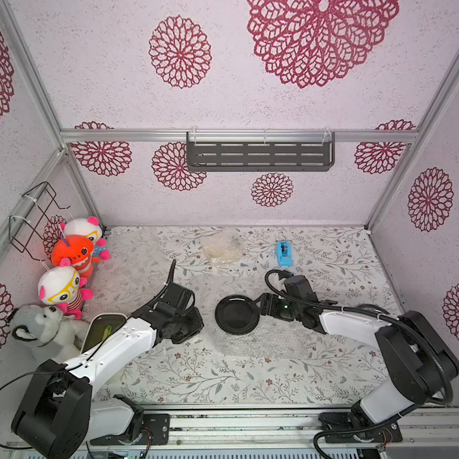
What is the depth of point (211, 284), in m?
1.05
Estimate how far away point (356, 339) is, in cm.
59.0
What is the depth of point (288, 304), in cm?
80.8
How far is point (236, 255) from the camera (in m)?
1.11
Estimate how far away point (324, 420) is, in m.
0.75
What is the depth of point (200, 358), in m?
0.88
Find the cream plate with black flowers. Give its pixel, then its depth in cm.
(221, 246), 111.7 cm
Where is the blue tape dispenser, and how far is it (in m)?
(284, 249), 1.106 m
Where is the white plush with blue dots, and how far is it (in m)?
(89, 228), 0.959 m
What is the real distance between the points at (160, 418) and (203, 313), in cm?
33.4
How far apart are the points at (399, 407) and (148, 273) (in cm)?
85.5
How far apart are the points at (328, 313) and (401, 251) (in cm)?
64.1
